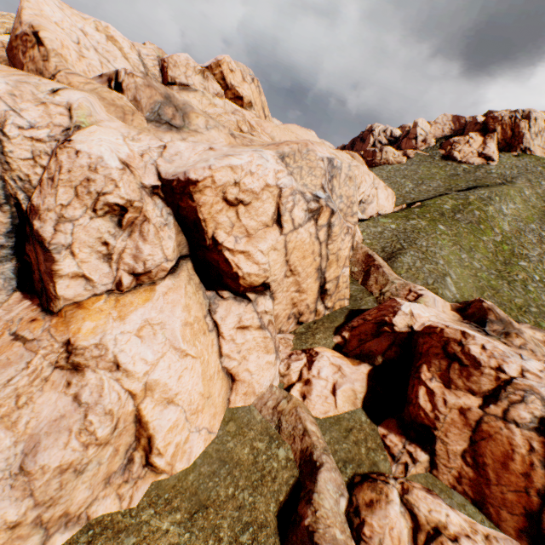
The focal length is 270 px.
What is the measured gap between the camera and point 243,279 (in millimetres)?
18750

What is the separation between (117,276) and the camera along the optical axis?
648 inches

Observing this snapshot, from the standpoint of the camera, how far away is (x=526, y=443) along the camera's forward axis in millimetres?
13836

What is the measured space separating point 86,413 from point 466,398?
2016 cm

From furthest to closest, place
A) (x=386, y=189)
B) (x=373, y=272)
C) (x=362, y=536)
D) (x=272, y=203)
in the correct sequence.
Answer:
(x=386, y=189) → (x=373, y=272) → (x=272, y=203) → (x=362, y=536)

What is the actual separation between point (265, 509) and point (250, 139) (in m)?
27.9

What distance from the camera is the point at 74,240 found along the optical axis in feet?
51.5

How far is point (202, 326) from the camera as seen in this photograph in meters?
18.3

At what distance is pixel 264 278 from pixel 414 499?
47.1 feet

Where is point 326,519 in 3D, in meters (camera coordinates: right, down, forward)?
(2.45, 11.22, 12.36)

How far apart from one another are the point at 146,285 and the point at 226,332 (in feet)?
20.2

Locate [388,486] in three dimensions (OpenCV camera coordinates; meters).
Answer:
(5.92, 10.91, 13.88)

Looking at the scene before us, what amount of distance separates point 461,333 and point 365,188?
28.0 m

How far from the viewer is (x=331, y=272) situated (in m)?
24.9

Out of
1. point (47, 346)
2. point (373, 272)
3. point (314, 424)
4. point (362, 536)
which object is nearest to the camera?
point (362, 536)

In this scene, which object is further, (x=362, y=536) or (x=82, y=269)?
(x=82, y=269)

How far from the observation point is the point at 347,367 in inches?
814

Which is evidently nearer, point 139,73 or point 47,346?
point 47,346

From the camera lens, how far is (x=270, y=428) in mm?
16938

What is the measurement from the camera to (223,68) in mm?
36562

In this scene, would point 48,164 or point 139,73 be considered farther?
point 139,73

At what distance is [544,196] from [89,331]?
78393 mm

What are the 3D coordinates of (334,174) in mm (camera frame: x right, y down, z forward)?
(5427, -8646, 23953)
